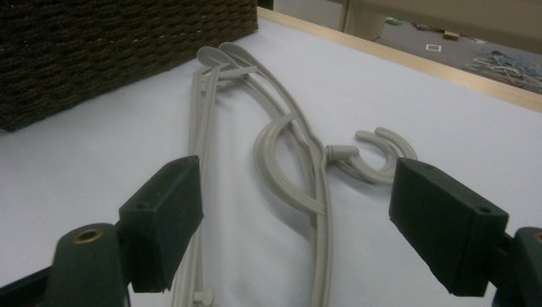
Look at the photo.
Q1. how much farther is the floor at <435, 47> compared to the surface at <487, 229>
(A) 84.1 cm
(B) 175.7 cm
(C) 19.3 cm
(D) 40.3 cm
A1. B

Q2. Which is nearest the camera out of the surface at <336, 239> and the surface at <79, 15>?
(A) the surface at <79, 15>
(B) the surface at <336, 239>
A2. B

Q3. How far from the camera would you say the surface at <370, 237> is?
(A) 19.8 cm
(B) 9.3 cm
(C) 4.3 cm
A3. A

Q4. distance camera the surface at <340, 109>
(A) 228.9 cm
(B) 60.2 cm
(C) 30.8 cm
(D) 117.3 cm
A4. C

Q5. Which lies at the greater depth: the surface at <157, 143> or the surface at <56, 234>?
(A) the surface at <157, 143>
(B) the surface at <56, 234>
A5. A

